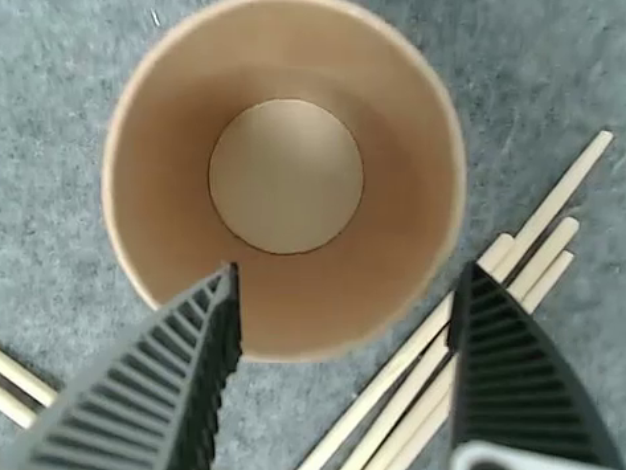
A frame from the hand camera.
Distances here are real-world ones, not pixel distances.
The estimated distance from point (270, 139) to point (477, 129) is 7.1 cm.
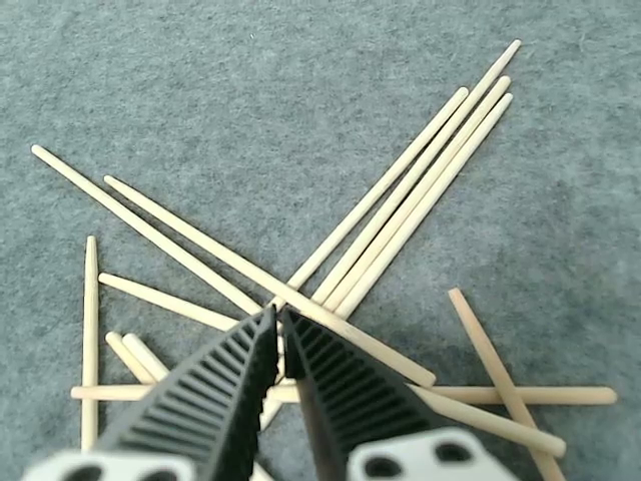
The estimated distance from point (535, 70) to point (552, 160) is 4.9 cm.
